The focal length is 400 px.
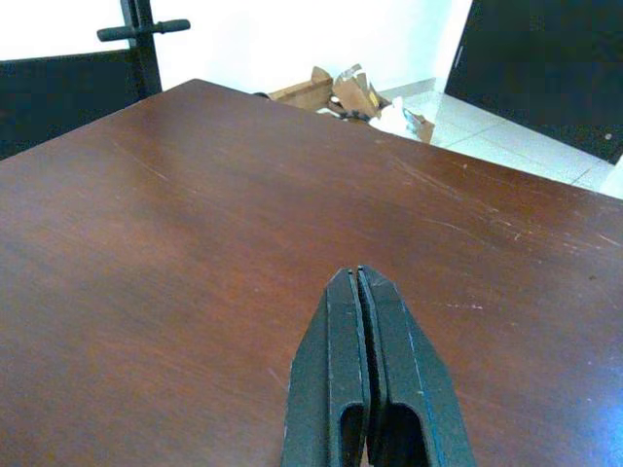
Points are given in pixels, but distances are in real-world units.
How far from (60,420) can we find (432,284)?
234 millimetres

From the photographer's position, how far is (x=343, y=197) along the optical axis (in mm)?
363

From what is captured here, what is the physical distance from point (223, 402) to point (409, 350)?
0.523ft

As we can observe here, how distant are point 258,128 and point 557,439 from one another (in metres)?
0.38

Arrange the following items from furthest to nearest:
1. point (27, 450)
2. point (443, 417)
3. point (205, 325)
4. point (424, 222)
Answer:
1. point (424, 222)
2. point (205, 325)
3. point (27, 450)
4. point (443, 417)

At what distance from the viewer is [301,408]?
0.216 ft

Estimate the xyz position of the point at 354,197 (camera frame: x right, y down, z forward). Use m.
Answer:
(0.040, -0.029, 0.364)

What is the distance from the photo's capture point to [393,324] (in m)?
0.08

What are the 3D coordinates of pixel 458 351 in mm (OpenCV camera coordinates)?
(90, 76, 242)

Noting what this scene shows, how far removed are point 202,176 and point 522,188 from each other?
0.32 metres

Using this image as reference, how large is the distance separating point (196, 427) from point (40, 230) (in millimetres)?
205

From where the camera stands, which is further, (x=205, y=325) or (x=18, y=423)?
(x=205, y=325)

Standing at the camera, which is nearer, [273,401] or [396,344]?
[396,344]

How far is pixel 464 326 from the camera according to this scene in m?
0.26

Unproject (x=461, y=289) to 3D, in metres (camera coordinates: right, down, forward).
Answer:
(0.108, 0.044, 0.284)

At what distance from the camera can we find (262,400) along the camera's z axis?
0.21 metres

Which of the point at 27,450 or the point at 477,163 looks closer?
the point at 27,450

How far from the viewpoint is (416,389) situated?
6.9 cm

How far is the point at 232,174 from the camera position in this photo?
378 mm

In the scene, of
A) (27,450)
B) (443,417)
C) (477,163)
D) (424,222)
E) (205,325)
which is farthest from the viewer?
(477,163)

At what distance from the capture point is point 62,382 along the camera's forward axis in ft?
0.68

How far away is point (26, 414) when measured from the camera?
19.4 centimetres
